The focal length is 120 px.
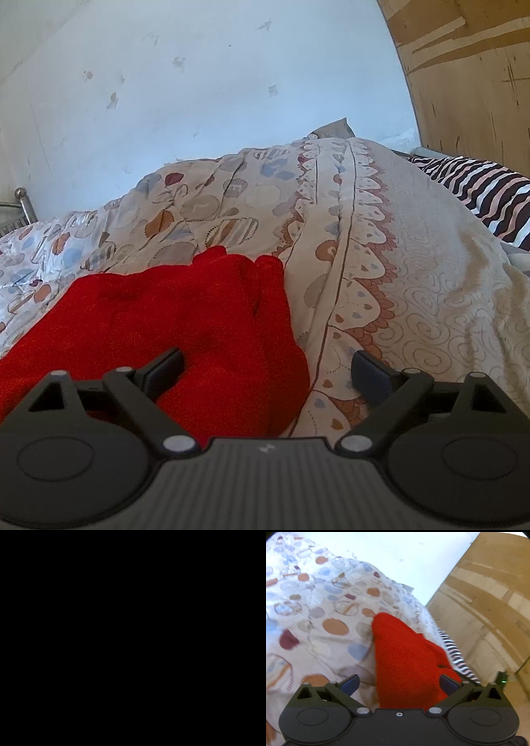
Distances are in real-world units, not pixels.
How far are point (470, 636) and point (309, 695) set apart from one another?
1044 millimetres

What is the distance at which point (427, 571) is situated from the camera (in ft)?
4.162

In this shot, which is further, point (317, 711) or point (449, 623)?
point (449, 623)

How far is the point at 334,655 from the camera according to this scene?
0.194m

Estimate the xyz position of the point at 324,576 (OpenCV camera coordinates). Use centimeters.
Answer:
(-29.6, -27.3, 36.0)

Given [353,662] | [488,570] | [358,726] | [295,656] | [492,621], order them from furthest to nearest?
[488,570] → [492,621] → [353,662] → [295,656] → [358,726]

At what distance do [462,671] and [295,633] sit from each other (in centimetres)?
67.1

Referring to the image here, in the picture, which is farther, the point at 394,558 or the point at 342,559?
the point at 394,558

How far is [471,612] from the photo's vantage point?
92.6 centimetres

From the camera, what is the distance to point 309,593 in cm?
26.6

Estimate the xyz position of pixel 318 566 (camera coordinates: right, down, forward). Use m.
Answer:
(-0.325, -0.317, 0.336)

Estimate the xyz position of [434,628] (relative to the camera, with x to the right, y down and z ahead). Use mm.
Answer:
(185, -90, 635)

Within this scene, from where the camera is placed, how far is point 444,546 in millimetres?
1064

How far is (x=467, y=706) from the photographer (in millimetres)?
58

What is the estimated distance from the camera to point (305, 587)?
27.3 cm

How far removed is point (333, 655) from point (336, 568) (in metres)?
0.422

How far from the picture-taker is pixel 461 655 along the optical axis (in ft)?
2.221

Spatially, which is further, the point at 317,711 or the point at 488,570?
the point at 488,570

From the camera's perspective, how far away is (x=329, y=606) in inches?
11.13

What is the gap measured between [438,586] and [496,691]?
1627 mm

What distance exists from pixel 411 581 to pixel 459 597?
596 millimetres

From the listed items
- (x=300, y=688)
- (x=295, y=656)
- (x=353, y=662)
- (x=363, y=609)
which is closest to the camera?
(x=300, y=688)

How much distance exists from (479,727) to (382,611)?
1.399 feet
